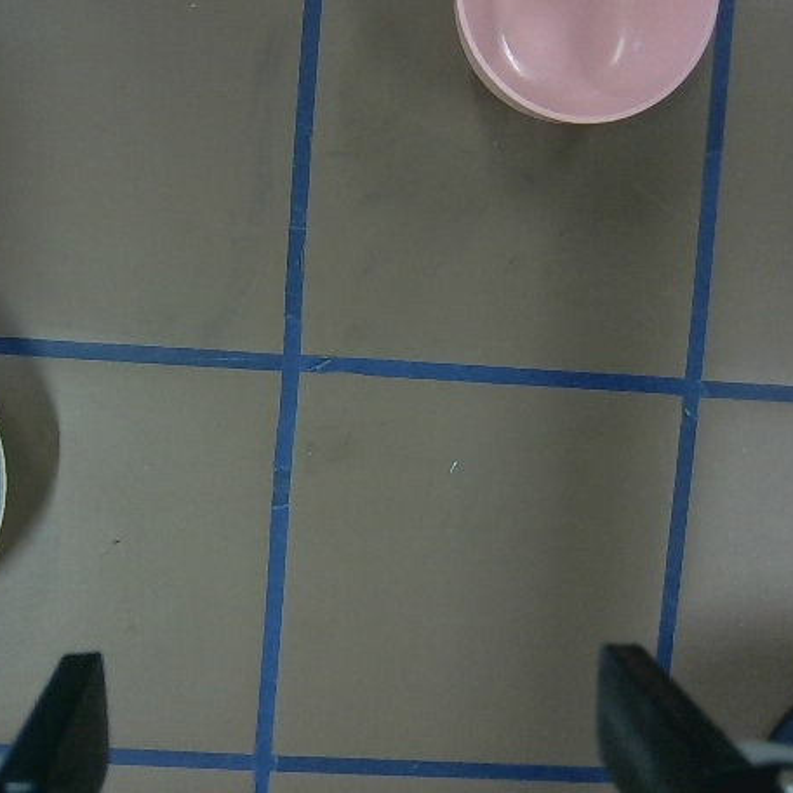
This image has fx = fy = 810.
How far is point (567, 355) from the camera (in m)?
0.475
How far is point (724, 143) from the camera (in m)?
0.470
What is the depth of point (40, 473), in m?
0.468
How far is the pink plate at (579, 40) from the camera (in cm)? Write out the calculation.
Actual size ≈ 12.7 cm
Edge pixels: (463, 40), (706, 40)
Size in pixels = 706 − 463 = 243 px
Depth = focal length × actual size / size in pixels = 810 × 12.7 / 243 = 42.3 cm
